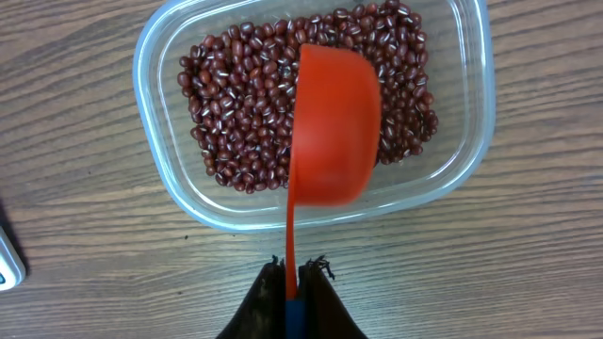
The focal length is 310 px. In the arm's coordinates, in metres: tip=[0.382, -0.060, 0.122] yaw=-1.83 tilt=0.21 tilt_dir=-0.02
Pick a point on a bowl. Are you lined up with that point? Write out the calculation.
Bowl: pixel (402, 194)
Going straight down, the gripper lands at: (304, 215)
Gap right in the image: about 0.046 m
Gap up in the image: about 0.011 m
Image right, in the arm's axes = (cos(yaw), sin(yaw)) = (cos(-1.83), sin(-1.83)) = (-0.256, -0.967)
Image up, in the arm's axes = (-sin(yaw), cos(yaw)) = (0.967, -0.256)
Move = gap right * image right + gap up * image up = 0.046 * (-0.256, -0.967) + 0.011 * (0.967, -0.256) = (-0.001, -0.047) m
Goal = tip + move = (0.382, -0.060) + (-0.001, -0.047) = (0.381, -0.107) m
Distance to move = sqrt((-0.001)^2 + (-0.047)^2) = 0.047 m
Lined up (within 0.02 m)? 0.047 >= 0.02, so no
